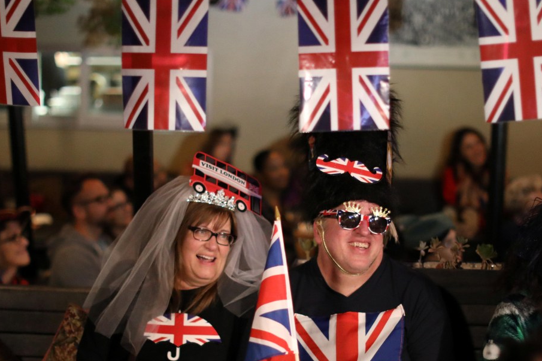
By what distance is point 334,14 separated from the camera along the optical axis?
6.43 meters

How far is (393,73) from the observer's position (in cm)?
1679

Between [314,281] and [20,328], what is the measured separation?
1.77 metres

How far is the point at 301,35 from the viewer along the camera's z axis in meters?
6.47

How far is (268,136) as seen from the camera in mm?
17204

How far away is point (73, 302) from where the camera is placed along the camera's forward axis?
6921mm

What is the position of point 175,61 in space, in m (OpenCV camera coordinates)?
(-0.47, -0.58, 6.70)

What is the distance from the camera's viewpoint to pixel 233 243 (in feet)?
20.7

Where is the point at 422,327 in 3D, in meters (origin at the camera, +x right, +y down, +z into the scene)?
(0.64, 0.62, 5.76)

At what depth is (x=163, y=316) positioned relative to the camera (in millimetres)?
6028

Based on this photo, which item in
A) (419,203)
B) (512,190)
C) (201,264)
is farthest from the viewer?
(419,203)

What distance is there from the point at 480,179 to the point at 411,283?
630 cm

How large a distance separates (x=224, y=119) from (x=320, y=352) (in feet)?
37.6

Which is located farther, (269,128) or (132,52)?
(269,128)

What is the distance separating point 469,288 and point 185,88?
5.59 ft

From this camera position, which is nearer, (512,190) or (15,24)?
(15,24)

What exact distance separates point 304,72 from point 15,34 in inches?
60.9

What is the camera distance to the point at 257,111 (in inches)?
680

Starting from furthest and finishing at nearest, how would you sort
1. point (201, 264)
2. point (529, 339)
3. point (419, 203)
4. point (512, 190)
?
point (419, 203), point (512, 190), point (201, 264), point (529, 339)

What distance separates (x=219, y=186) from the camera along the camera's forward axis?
625 centimetres

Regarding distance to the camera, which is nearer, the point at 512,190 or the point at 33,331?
the point at 33,331

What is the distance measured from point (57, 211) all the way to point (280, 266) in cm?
1215

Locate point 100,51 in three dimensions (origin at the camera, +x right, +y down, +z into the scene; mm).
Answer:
(-2142, -1629, 17215)
